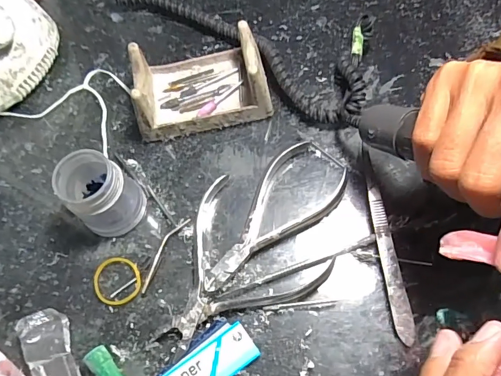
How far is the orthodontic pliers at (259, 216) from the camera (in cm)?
28.2
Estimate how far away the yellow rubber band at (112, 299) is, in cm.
27.6
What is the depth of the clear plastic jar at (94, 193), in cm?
27.4
